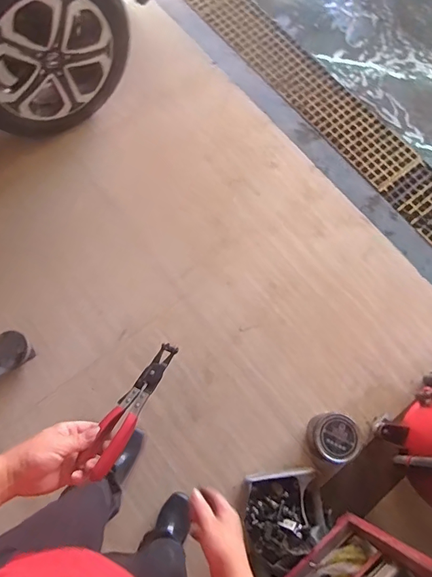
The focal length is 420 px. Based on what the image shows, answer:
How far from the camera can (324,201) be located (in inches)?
65.42

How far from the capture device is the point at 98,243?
1.54 meters

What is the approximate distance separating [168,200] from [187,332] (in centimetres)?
52.4

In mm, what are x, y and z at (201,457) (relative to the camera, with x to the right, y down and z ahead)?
(-46, 527, 1307)

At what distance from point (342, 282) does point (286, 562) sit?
36.27 inches

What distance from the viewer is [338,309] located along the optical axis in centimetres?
153.7

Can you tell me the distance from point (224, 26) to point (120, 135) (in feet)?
2.36

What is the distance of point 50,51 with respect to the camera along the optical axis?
137.3 cm

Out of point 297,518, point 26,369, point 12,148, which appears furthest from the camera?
point 12,148

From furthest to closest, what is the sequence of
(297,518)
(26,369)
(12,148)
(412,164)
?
(412,164) → (12,148) → (26,369) → (297,518)

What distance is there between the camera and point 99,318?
142.6 centimetres

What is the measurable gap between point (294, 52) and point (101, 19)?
86.5 centimetres

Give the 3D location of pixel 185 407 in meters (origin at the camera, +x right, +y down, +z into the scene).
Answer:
(-0.098, 0.381, 1.347)

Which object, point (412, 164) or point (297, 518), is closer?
point (297, 518)

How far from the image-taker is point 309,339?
1493mm

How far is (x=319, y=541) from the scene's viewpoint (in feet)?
3.86

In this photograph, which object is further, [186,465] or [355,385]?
[355,385]

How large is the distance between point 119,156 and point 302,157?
73.7 cm

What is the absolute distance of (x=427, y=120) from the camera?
178.8 cm

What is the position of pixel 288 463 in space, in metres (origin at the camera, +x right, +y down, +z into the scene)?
(0.228, 0.546, 1.314)

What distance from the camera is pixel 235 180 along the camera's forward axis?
1.68 meters

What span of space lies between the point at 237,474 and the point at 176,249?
79.6cm

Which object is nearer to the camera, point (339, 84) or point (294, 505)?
point (294, 505)
